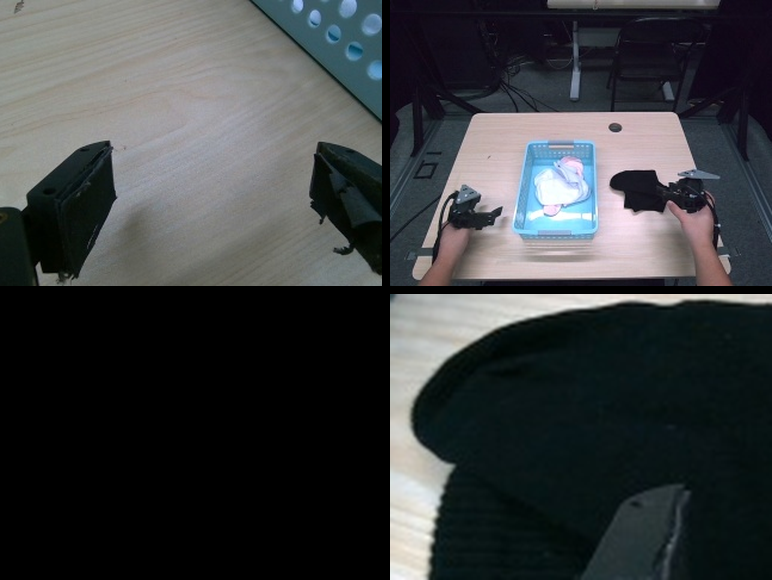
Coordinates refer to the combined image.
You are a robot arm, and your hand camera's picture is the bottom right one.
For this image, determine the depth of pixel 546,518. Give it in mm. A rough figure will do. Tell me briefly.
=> Close to 183 mm.
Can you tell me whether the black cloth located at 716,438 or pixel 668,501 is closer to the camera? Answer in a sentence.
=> Pixel 668,501 is closer.
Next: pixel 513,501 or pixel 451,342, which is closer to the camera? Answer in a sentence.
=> I'd say pixel 513,501.
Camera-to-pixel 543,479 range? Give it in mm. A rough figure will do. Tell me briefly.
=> Somewhere near 186 mm.
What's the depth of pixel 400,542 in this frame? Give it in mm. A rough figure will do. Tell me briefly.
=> Looks like 209 mm.
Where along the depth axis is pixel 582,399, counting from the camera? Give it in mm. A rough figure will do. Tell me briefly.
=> About 204 mm.
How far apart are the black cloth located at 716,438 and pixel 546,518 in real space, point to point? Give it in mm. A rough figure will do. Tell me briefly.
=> Close to 51 mm.
